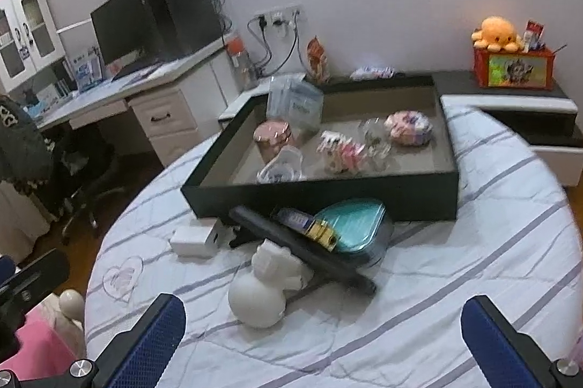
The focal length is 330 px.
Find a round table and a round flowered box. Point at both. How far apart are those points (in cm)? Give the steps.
Round table: pixel (381, 373), depth: about 19.9 cm
Round flowered box: pixel (407, 127), depth: about 37.4 cm
Difference in the image plane: about 21.5 cm
Depth difference = 37.4 - 19.9 = 17.5 cm
Straight-line distance = sqrt(difference in the image plane^2 + depth difference^2) = sqrt(21.5^2 + 17.5^2) = 27.7 cm
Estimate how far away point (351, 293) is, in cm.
25.6
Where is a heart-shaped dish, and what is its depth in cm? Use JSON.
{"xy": [281, 167], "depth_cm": 34.1}
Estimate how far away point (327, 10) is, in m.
1.296
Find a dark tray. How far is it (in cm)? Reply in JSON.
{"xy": [327, 194], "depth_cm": 29.6}
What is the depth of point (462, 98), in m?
1.101
